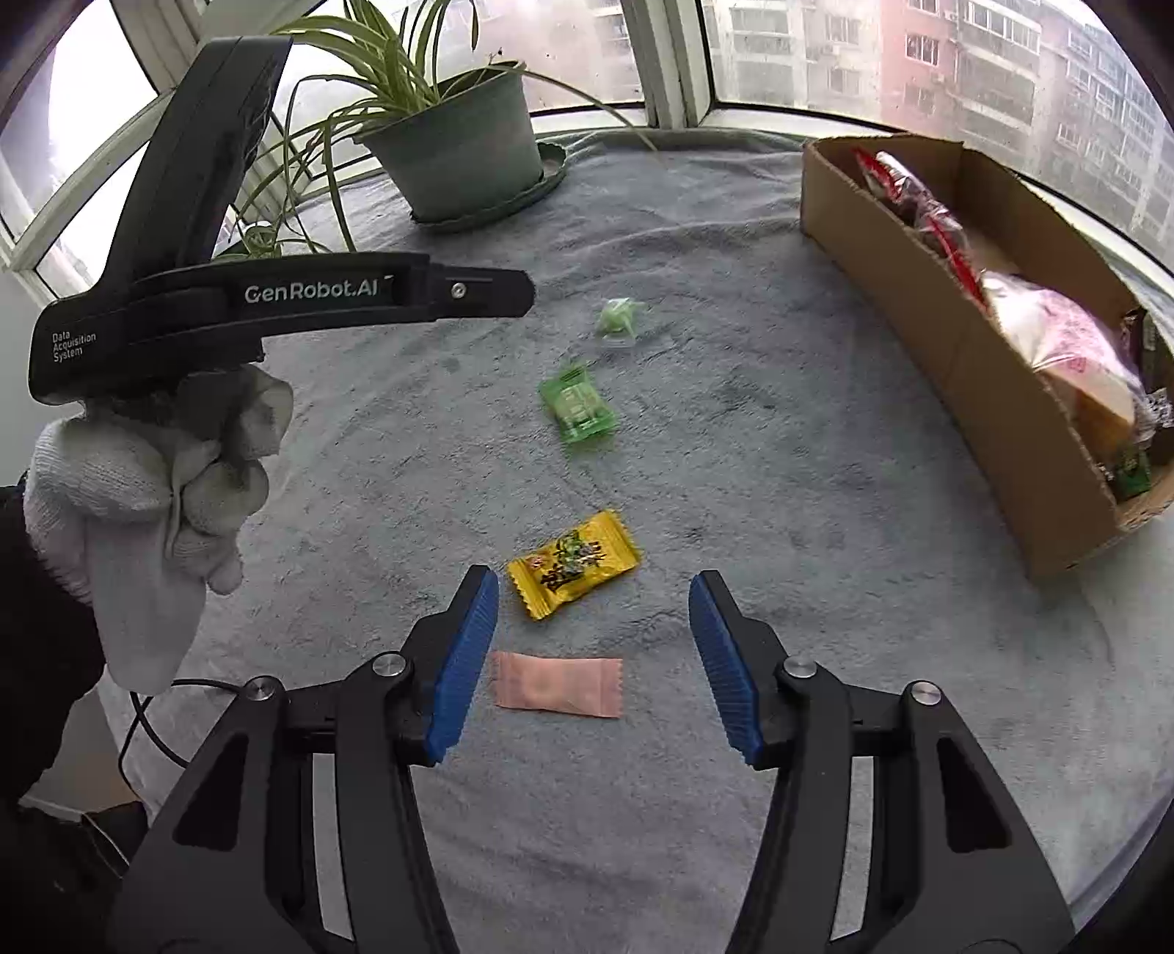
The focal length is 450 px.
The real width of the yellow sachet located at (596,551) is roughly 23 mm.
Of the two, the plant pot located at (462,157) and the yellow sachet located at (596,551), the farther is the plant pot.
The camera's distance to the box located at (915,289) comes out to 150 mm.
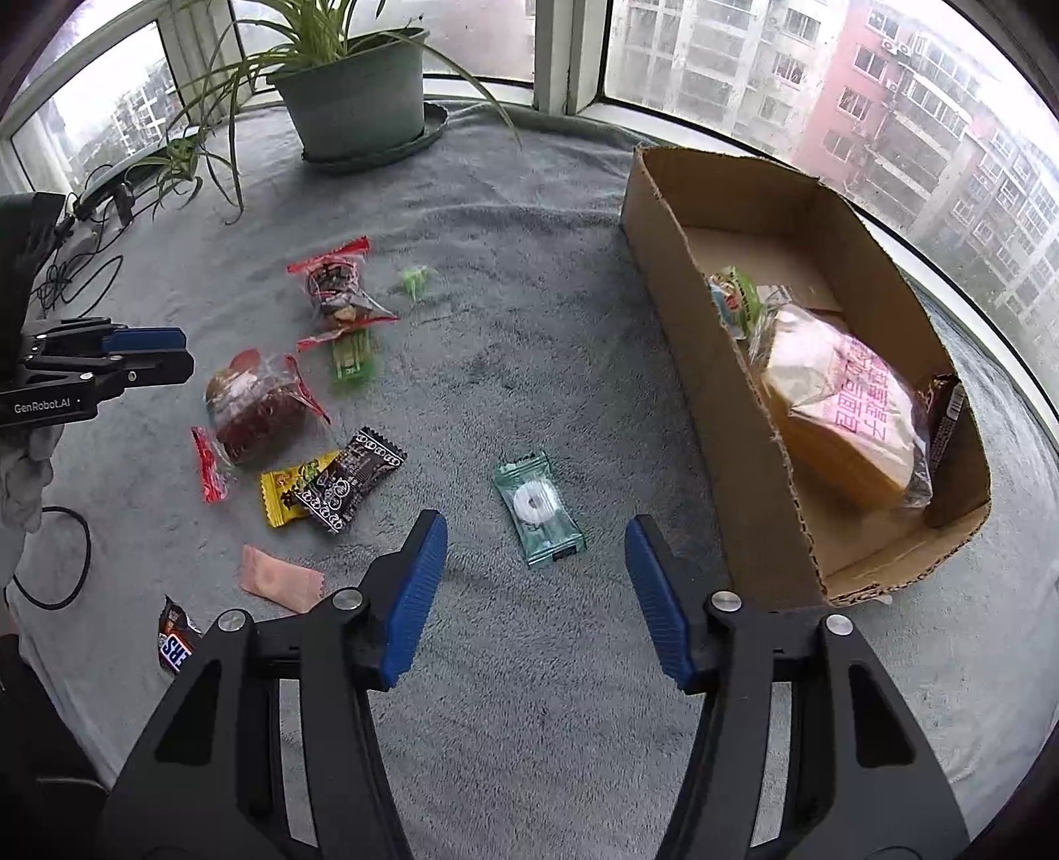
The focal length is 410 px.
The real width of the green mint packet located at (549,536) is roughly 21 mm.
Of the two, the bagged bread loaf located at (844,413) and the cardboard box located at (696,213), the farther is the cardboard box.
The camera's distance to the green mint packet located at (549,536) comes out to 159 mm.
